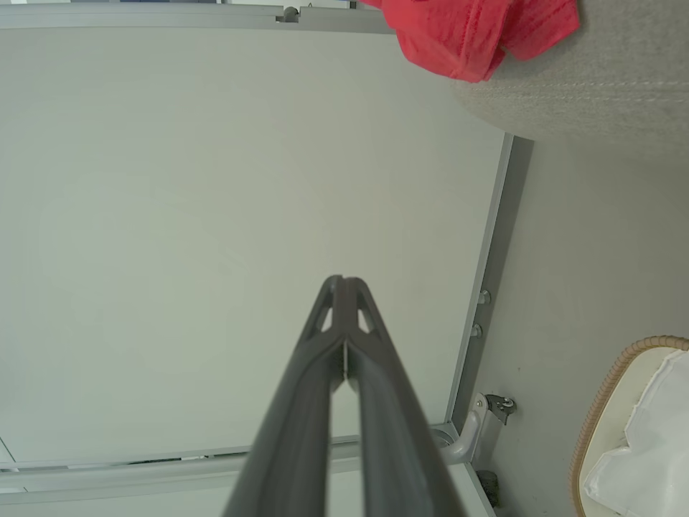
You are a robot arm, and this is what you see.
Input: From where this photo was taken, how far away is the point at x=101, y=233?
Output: 646 millimetres
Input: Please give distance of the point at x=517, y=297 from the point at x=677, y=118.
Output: 708 millimetres
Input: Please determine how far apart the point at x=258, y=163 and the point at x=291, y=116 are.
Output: 100 millimetres
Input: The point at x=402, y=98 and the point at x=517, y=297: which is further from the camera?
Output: The point at x=517, y=297
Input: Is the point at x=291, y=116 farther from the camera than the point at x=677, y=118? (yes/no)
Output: Yes
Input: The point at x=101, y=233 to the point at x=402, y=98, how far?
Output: 606 millimetres
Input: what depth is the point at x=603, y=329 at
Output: 574 millimetres
